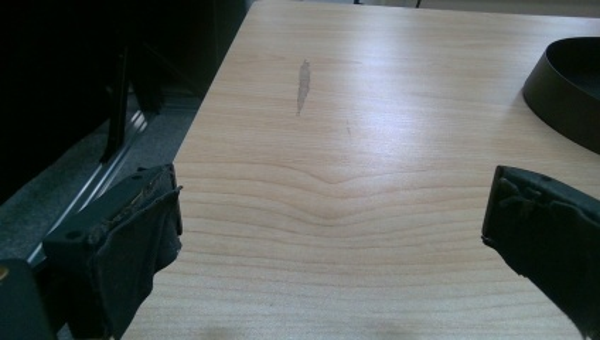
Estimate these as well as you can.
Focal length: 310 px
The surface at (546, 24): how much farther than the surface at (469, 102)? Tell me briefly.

It's 13.1 cm farther away.

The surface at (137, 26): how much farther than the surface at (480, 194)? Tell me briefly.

It's 67.2 cm farther away.

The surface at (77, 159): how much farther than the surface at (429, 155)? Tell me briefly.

It's 72.9 cm farther away.

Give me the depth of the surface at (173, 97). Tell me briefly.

About 115.5 cm.

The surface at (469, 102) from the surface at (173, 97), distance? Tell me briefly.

Around 110.0 cm.

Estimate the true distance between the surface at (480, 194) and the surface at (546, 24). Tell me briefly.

Approximately 36.9 cm.

